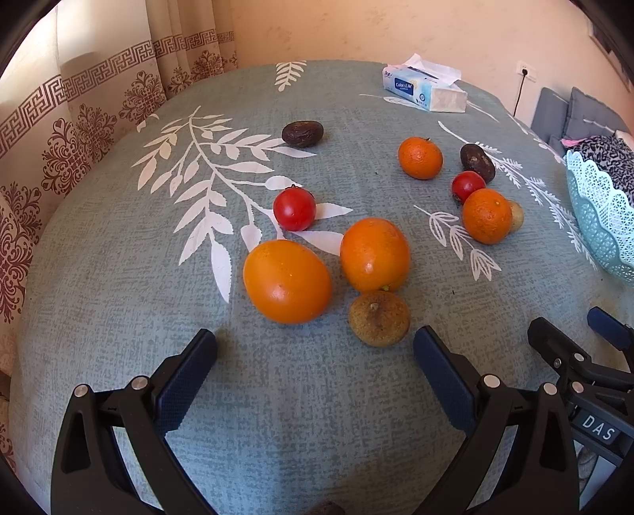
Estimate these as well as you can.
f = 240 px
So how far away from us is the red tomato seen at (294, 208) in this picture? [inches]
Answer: about 5.5 in
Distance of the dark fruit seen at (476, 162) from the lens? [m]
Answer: about 0.171 m
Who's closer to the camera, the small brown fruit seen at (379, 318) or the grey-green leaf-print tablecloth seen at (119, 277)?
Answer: the small brown fruit
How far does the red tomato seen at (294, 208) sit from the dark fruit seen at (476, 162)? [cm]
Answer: about 17.2 cm
